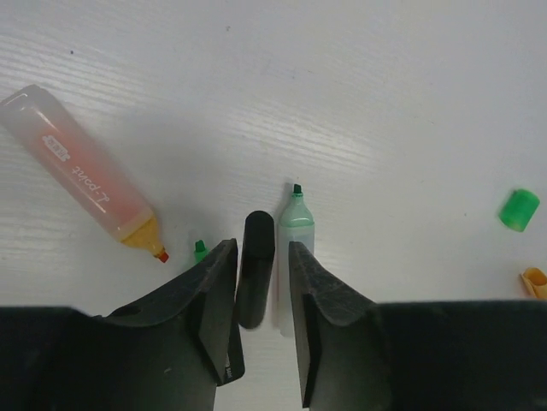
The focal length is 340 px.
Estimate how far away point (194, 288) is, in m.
0.091
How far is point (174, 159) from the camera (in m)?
0.181
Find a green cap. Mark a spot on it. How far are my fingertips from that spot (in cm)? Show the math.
Where the fingertips would meet: at (262, 246), depth ≈ 14.9 cm
Green cap: at (521, 205), depth ≈ 28.7 cm
Forward = object depth - fingertip depth = 28.7 - 14.9 = 13.8 cm
Right of the fingertips ≈ 21.9 cm
Down from the fingertips ≈ -2.0 cm
Total distance = √(forward² + right² + down²) = √(13.8² + 21.9² + (-2.0)²) = 26.0 cm
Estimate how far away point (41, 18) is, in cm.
14.6
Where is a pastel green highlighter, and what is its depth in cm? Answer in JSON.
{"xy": [297, 226], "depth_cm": 20.5}
